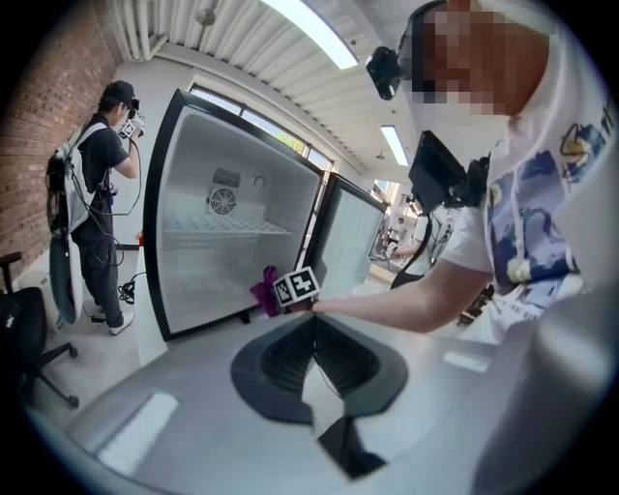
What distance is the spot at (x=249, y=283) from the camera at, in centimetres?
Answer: Close to 46.6 cm.
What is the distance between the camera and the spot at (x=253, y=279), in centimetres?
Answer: About 49.8 cm from the camera.
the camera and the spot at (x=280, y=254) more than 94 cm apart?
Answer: no
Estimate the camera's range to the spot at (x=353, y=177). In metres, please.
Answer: I'd estimate 3.922 m.
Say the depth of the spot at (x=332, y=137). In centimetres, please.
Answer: Somewhere near 283.5 cm.
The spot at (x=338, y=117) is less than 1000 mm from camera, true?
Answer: no
